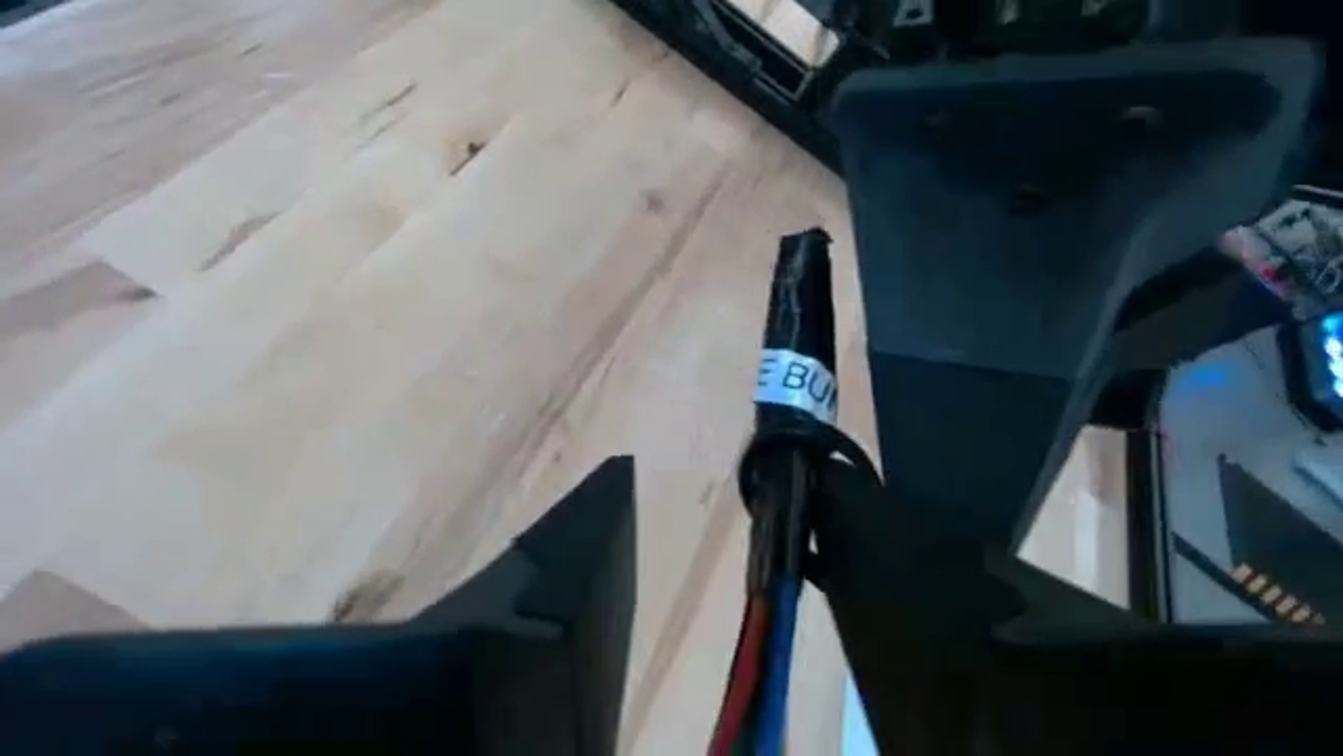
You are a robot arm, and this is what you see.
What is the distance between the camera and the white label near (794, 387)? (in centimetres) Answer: approximately 11.1 centimetres
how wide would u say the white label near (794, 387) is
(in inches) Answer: approximately 0.5 inches
